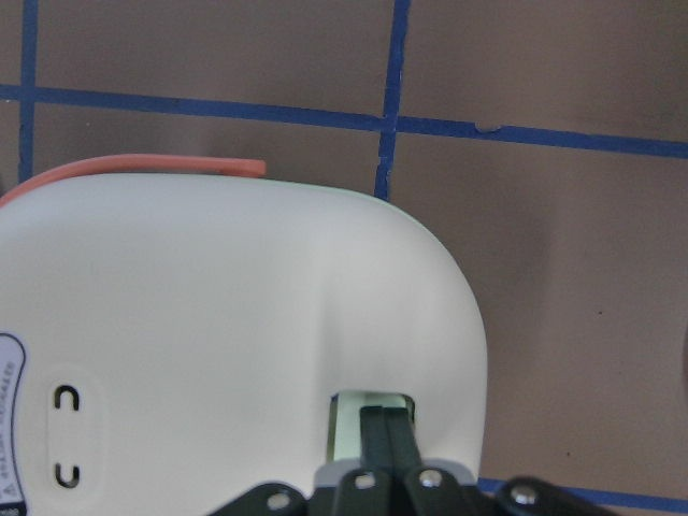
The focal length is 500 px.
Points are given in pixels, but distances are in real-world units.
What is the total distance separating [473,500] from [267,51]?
11.55 inches

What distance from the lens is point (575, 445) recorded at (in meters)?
0.344

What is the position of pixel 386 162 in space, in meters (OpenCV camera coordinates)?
(0.026, -0.062, 0.328)

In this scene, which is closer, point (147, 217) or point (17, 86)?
point (147, 217)

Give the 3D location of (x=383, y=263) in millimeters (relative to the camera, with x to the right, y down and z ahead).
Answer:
(13, 2, 171)

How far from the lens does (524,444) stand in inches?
13.61

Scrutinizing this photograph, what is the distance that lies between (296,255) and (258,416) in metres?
0.056

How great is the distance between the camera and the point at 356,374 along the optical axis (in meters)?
0.168

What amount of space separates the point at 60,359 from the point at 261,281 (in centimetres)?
7.5

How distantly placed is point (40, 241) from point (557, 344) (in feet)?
0.998

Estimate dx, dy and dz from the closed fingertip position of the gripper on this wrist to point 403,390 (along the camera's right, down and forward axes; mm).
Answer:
(7, -13, 8)

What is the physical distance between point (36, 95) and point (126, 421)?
0.266 m

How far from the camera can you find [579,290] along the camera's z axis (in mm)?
332

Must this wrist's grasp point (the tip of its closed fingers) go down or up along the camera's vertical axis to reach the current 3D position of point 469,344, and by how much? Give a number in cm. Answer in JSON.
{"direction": "up", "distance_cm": 2.7}

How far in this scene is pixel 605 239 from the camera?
32.7 cm

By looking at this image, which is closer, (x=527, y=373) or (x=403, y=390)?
(x=403, y=390)

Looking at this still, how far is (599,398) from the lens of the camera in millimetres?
340

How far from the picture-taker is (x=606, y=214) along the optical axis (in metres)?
0.325

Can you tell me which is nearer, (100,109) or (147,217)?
(147,217)

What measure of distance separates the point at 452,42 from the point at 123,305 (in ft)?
0.839

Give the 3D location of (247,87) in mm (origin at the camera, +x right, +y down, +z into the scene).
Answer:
(-64, -111, 326)

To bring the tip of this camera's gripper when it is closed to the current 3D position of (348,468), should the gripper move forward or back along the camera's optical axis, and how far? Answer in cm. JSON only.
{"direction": "back", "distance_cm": 3.0}

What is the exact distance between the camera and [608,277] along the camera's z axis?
33.0cm

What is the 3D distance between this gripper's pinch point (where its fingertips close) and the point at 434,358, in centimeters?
3.1

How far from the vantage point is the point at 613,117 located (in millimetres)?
318
